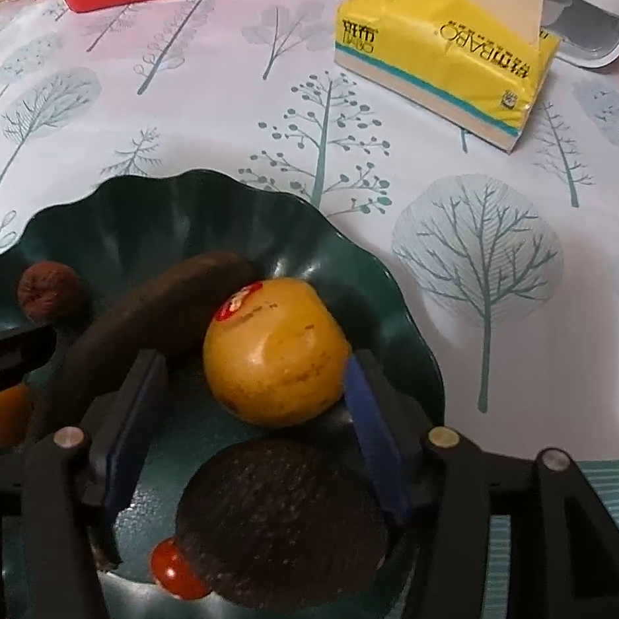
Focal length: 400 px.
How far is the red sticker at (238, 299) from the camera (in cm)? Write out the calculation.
Actual span ≈ 1.9 cm
Edges: (218, 320), (257, 281)
Span in pixels = sqrt((257 - 218)^2 + (320 - 281)^2) = 55 px
Distance = focal length * actual span / span in pixels = 400 * 1.9 / 55 = 13.8 cm
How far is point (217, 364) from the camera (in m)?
0.13
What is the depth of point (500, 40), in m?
0.17
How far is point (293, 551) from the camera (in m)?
0.09
